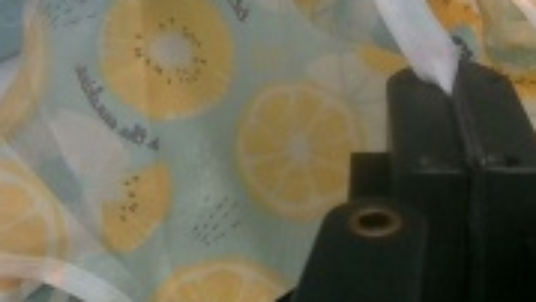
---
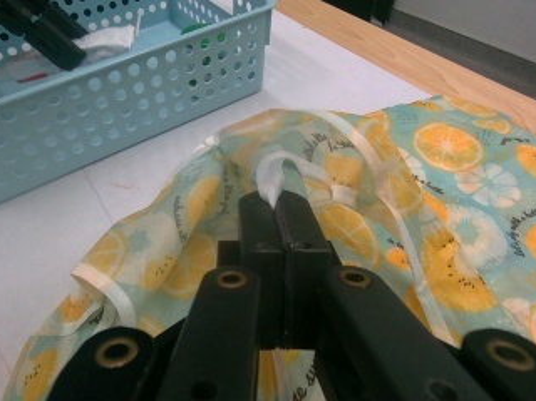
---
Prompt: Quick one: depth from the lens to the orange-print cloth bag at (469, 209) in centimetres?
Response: ~25.7 cm

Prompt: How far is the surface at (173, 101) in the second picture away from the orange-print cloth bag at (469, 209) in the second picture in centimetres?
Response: ~23.3 cm

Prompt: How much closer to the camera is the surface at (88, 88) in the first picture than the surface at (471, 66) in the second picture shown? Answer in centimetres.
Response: 130.3 cm

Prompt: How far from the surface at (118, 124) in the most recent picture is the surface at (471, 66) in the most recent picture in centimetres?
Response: ~159.6 cm

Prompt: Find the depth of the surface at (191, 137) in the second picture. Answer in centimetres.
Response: ~31.0 cm

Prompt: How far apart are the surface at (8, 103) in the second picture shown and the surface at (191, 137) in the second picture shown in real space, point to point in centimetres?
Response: ~13.7 cm

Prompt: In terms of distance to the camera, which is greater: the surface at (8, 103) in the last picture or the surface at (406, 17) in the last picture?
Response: the surface at (406, 17) in the last picture

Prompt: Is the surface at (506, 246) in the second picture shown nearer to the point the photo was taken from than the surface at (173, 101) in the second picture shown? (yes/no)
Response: yes

